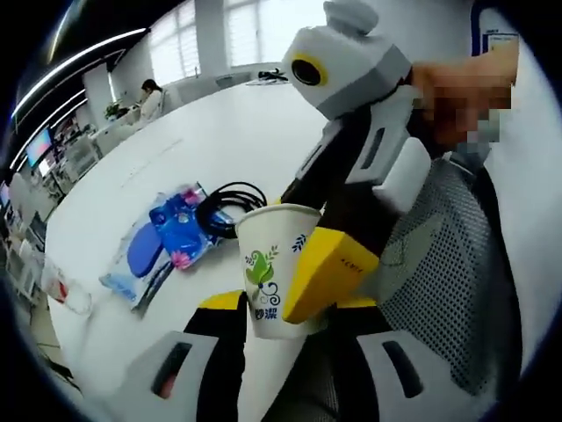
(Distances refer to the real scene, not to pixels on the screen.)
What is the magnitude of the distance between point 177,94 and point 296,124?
3.108 meters

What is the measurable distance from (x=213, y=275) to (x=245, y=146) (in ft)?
1.108

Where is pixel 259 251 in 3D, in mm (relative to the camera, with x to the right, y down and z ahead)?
(-17, 26, 111)

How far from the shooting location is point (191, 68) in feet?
7.791

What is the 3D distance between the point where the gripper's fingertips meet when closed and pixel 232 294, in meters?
0.039

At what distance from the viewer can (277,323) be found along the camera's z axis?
0.092 meters

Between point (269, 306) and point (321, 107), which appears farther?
point (321, 107)

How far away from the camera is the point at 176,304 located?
0.185 m

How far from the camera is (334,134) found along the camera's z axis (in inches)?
4.96

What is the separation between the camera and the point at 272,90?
39.67 inches

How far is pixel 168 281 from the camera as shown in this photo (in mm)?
206

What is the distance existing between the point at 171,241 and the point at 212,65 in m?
3.347

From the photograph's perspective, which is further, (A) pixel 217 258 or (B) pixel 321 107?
(A) pixel 217 258

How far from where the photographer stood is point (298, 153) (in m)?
0.411

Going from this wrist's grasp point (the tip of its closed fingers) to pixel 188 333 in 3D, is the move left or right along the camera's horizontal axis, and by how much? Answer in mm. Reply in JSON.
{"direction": "left", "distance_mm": 38}

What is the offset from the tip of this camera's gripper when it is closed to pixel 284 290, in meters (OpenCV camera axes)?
(0.001, -0.004, -0.025)

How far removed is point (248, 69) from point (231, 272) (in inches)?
115.25

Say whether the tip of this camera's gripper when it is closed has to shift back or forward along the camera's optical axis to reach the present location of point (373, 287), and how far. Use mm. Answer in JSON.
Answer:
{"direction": "forward", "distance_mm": 76}

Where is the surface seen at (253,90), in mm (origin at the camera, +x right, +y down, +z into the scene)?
(-230, -806, 1055)

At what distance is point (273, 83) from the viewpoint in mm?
1223

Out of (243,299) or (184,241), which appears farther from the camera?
(184,241)

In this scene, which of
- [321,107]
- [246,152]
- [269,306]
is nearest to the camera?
[269,306]

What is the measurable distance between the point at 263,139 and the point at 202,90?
5.590 feet

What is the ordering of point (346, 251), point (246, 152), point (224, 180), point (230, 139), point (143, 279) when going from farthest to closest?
point (230, 139)
point (246, 152)
point (224, 180)
point (143, 279)
point (346, 251)

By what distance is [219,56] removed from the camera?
2.083 m

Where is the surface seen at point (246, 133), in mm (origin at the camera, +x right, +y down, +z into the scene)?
(-122, -226, 510)

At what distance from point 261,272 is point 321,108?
0.401 ft
